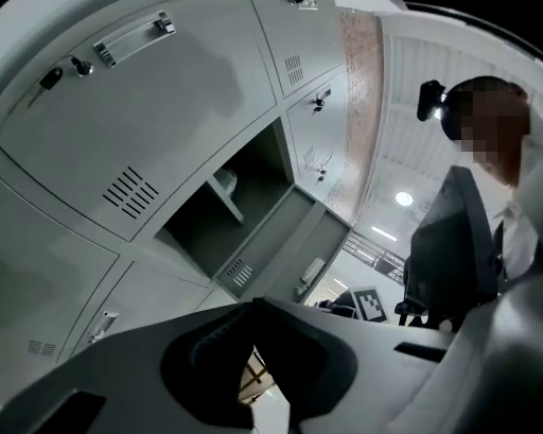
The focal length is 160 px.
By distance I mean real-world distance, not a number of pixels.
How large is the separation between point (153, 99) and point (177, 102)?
0.123 ft

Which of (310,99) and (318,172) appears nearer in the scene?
(310,99)

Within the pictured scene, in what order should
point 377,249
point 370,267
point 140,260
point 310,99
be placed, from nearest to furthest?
point 140,260 < point 310,99 < point 370,267 < point 377,249

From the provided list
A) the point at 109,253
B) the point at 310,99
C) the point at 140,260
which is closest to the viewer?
the point at 109,253

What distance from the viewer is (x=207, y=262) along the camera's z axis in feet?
1.570

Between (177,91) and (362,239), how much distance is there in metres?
6.003

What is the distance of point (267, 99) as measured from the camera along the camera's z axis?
31.5 centimetres

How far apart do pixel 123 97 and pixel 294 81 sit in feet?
1.251

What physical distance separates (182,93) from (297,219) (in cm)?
45.3

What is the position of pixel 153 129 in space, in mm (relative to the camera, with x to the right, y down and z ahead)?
(-168, -130, 181)

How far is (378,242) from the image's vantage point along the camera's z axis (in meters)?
5.121

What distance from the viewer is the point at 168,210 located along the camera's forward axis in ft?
0.830

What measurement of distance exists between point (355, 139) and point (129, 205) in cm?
283.6

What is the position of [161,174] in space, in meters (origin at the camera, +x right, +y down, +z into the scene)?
(-0.175, -0.071, 0.219)

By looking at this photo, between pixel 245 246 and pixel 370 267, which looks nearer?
pixel 245 246

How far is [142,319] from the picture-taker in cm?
28.4

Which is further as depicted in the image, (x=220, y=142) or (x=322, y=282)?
(x=322, y=282)

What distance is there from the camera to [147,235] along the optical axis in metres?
0.237

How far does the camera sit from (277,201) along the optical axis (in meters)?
0.543

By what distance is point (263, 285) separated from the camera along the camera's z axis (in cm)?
45.2

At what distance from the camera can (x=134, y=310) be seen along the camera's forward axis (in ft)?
0.844

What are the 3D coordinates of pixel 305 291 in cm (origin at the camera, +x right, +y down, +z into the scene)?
(10.8, 22.4, 45.8)

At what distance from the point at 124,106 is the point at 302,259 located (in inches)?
21.37
